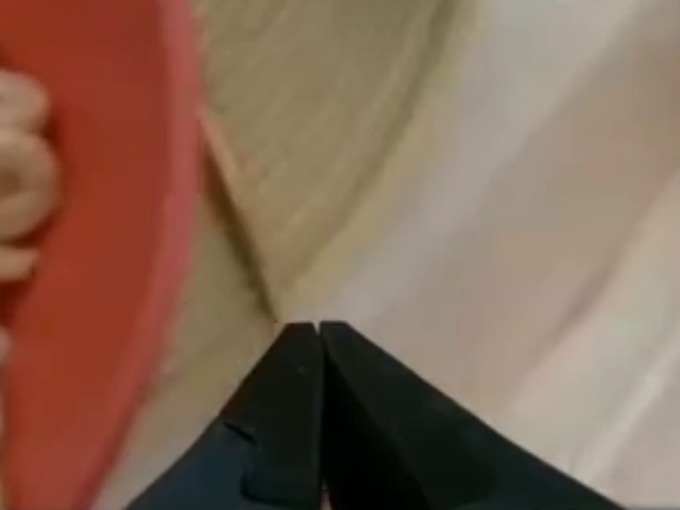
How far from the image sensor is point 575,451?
0.22m

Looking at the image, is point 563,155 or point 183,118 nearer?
point 183,118

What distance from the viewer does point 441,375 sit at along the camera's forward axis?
0.640 feet

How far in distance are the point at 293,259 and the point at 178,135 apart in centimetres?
9.3

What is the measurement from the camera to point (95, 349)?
0.08 metres

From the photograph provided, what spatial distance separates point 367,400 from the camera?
8.0 cm

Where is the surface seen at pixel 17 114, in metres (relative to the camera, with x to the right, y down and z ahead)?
(-0.040, -0.018, 0.088)

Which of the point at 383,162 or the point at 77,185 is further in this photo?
the point at 383,162

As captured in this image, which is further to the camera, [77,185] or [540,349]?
[540,349]

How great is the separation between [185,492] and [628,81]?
208 millimetres

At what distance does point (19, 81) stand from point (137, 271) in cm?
3.5

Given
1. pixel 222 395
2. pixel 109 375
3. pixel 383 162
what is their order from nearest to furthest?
pixel 109 375
pixel 222 395
pixel 383 162

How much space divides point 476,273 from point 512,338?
2.2 cm

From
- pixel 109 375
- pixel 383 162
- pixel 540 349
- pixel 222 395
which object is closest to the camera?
pixel 109 375

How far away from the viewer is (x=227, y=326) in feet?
0.53

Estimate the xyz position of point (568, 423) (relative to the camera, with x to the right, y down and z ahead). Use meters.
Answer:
(0.063, 0.047, 0.220)

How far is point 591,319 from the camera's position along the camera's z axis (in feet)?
0.74

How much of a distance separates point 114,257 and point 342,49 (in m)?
0.11

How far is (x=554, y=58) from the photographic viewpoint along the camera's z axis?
21.4cm

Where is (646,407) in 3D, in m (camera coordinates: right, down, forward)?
(0.090, 0.045, 0.238)

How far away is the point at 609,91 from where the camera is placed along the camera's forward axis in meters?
0.23

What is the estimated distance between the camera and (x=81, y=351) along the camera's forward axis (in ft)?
0.26

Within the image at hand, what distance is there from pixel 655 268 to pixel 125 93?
0.646 ft
